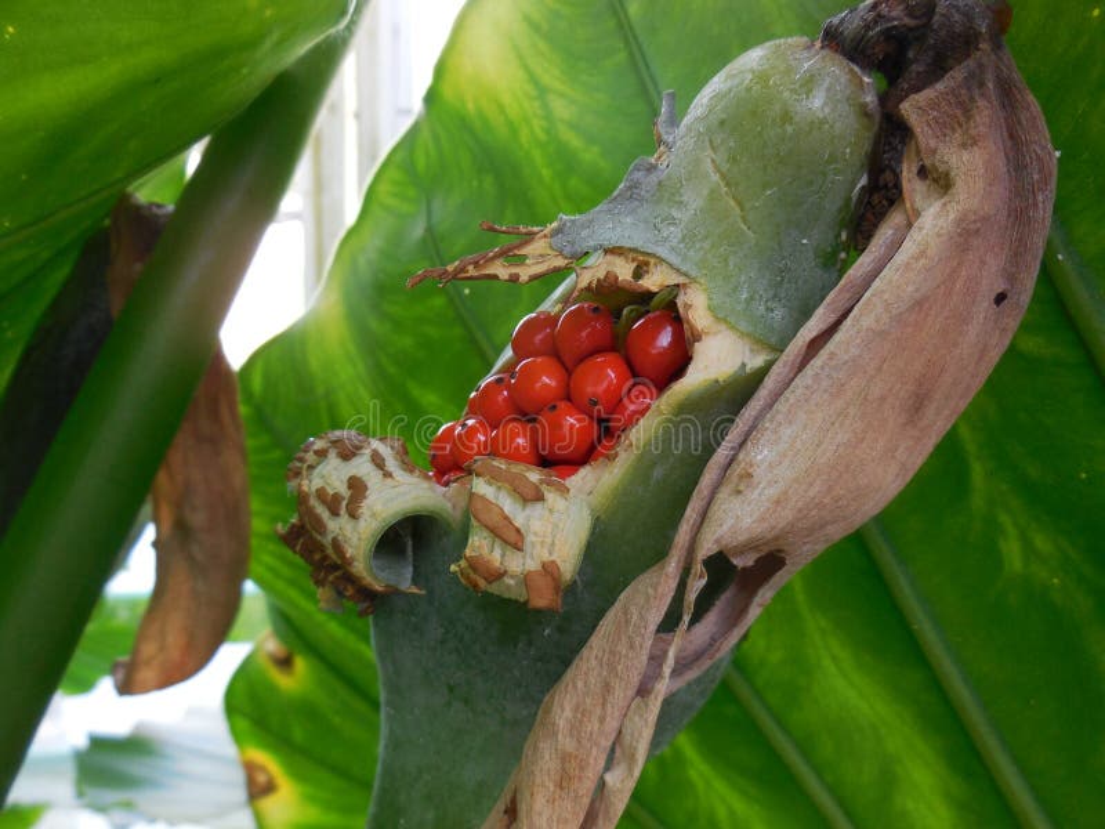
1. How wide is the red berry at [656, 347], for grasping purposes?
about 0.8 centimetres
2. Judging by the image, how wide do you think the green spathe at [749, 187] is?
about 3.5 centimetres
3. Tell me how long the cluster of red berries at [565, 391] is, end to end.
about 4.0 centimetres
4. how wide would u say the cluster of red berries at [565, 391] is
about 2.2 centimetres
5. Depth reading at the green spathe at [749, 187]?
about 25.7 centimetres
